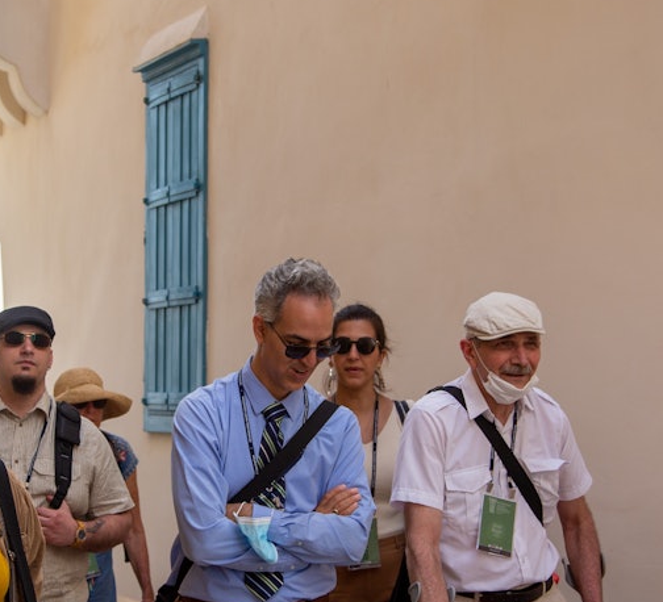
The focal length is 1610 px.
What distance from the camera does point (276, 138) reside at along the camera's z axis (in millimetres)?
7650

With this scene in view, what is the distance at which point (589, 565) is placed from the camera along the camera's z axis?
4771mm

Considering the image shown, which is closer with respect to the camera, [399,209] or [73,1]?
[399,209]

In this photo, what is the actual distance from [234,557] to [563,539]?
5.41 ft

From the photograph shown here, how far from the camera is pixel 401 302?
6537 mm

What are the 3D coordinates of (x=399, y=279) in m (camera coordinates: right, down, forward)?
(0.27, -0.09, 6.55)

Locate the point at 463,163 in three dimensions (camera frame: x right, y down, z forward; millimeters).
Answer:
(499, -518, 6130)

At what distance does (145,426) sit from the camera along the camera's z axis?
357 inches

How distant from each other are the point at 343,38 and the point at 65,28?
395 centimetres

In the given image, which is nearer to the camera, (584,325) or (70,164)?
(584,325)

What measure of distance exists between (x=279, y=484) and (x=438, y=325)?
225 cm

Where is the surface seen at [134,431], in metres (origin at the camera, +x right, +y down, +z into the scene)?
(-1.14, 0.76, 9.32)

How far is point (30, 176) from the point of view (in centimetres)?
1090

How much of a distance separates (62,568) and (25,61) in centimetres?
581

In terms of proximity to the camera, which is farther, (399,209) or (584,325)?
(399,209)

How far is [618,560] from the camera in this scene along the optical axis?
519 centimetres

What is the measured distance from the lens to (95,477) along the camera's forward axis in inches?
221

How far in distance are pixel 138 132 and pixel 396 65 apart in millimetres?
2999

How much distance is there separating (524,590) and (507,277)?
1544 millimetres

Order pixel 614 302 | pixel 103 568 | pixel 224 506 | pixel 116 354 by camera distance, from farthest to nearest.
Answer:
pixel 116 354 → pixel 103 568 → pixel 614 302 → pixel 224 506

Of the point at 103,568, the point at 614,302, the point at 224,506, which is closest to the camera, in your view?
the point at 224,506

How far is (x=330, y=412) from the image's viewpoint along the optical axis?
4198 mm

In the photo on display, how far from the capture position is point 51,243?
414 inches
